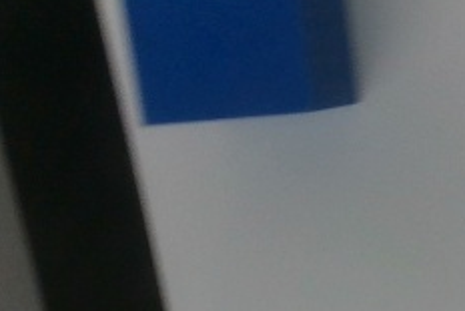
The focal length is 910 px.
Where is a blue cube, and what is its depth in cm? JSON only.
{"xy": [233, 21], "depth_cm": 23.2}
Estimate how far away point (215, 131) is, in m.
0.290
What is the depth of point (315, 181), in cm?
28.4
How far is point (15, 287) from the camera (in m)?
0.366
